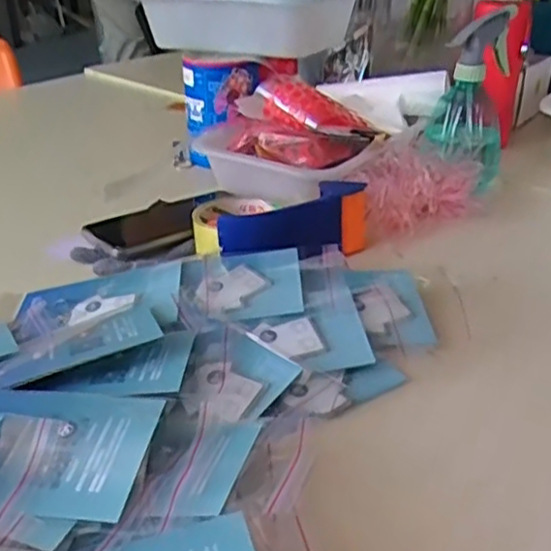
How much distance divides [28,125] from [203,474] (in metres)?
1.023

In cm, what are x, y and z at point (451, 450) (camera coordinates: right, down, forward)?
(10.7, 10.6, 41.6)

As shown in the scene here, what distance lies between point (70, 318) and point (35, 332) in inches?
1.10

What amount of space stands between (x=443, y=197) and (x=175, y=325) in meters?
0.323

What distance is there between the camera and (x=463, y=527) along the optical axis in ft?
1.181

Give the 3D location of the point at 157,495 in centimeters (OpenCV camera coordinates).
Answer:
(-5.8, 10.8, 33.3)

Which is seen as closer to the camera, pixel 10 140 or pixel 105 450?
pixel 105 450

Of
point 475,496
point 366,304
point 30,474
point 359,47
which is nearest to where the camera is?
point 30,474

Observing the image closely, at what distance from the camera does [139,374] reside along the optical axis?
42.9 centimetres

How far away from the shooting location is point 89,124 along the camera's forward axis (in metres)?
1.148

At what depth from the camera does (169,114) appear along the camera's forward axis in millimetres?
1051

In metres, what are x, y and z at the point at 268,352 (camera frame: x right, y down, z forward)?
(-0.005, 0.052, 0.460)

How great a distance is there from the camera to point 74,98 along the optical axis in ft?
3.982

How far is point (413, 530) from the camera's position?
35.3 cm

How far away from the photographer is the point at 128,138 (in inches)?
42.92

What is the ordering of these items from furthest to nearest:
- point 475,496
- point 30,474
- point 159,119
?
point 159,119
point 475,496
point 30,474

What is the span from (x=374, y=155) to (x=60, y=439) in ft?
1.417

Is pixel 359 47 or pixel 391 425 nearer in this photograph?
pixel 391 425

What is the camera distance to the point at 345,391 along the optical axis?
441mm

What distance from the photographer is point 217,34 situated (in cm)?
79.2

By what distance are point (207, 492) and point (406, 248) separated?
360 millimetres

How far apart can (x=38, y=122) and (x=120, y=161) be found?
0.239 m

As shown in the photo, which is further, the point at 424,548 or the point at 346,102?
the point at 346,102
